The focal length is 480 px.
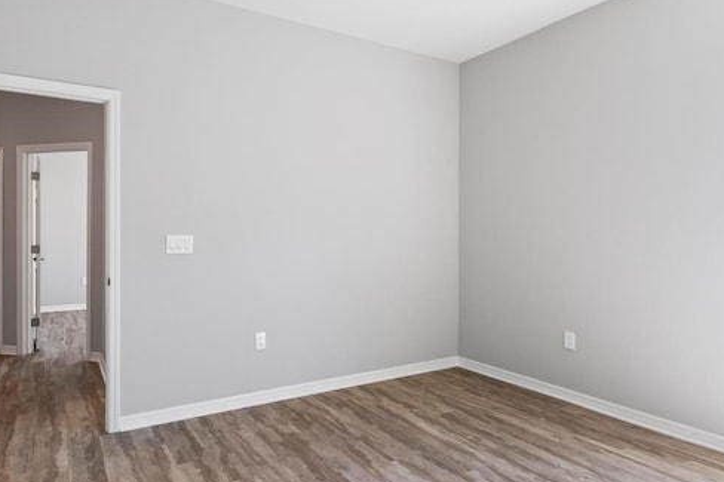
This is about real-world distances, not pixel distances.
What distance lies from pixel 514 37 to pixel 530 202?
1383mm

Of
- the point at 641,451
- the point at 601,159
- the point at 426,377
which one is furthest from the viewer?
the point at 426,377

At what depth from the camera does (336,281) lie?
400 cm

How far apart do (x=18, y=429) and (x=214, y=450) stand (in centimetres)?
134

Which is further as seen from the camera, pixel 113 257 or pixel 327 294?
pixel 327 294

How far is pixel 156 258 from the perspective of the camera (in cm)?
318

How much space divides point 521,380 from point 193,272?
9.17ft

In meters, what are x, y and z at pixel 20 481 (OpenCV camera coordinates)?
(-1.73, 1.21, 2.37)

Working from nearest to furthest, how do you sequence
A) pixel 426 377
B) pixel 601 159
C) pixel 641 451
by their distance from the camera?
pixel 641 451 < pixel 601 159 < pixel 426 377

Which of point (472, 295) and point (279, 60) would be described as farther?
point (472, 295)

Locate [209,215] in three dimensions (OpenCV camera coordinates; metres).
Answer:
(-1.08, -0.18, 3.38)

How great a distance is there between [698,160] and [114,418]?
3.95 meters

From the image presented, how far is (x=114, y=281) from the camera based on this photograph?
9.94 ft

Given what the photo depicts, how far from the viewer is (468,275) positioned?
4.66 metres

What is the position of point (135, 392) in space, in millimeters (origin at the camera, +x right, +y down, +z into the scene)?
(-1485, 991, 3109)

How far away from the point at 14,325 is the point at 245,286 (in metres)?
3.09

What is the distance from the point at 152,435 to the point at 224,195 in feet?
5.41

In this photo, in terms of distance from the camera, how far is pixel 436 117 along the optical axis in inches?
181

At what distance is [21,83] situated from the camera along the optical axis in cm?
272

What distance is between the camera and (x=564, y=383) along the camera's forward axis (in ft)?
12.5

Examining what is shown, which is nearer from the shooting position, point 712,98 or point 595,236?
point 712,98

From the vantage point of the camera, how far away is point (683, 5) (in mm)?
3089

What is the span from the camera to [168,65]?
320 cm
